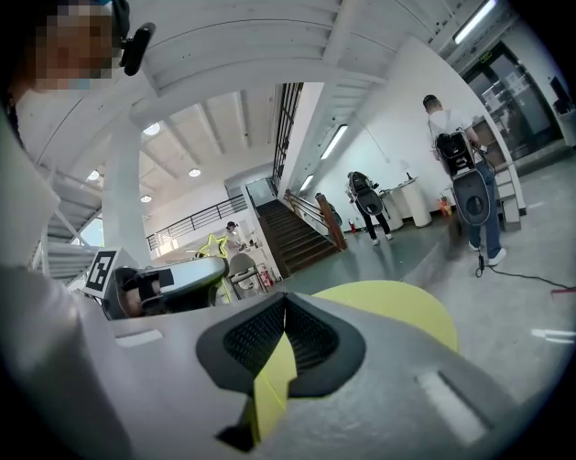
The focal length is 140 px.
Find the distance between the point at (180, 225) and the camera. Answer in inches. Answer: About 237.7 inches from the camera.
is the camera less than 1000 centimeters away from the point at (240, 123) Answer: yes
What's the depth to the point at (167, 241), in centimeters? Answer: 586.6 centimeters from the camera.
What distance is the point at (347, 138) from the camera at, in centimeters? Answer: Around 277.4 centimeters.
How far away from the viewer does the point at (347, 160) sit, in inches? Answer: Its depth is about 124.2 inches.
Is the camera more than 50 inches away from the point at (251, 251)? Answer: yes
